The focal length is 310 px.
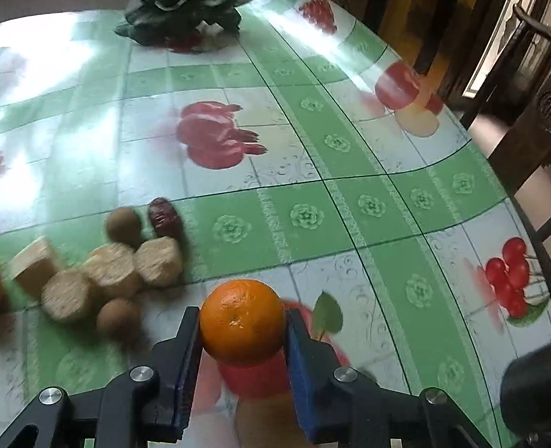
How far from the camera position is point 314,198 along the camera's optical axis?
8.36 inches

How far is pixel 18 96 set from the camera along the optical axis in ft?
0.791

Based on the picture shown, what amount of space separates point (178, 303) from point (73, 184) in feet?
0.398

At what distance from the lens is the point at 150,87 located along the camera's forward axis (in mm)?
269

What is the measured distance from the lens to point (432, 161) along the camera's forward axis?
0.252 metres

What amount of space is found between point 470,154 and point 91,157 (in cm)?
31.9

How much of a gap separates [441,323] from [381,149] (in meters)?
0.157

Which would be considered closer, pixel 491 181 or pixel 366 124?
pixel 491 181

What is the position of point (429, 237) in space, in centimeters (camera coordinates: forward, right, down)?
(21.1, 11.6, 0.8)

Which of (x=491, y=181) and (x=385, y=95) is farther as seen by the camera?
(x=385, y=95)

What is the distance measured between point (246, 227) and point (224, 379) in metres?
0.091

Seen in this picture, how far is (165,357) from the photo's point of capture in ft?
0.268

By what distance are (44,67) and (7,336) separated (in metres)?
0.346

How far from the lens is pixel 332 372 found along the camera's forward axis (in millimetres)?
80

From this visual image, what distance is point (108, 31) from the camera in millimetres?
348

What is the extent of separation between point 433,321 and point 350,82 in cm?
25.9

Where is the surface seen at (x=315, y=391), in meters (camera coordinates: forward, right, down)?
(0.072, 0.011, 0.044)

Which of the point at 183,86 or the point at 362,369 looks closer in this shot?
the point at 362,369

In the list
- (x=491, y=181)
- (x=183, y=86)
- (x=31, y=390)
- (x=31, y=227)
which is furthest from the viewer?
(x=183, y=86)

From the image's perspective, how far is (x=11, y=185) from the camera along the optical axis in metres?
0.174

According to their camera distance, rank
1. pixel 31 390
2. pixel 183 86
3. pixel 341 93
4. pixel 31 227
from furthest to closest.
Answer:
1. pixel 341 93
2. pixel 183 86
3. pixel 31 227
4. pixel 31 390

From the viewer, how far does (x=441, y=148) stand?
251 millimetres

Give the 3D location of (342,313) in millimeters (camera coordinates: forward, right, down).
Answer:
(166, 38, 50)
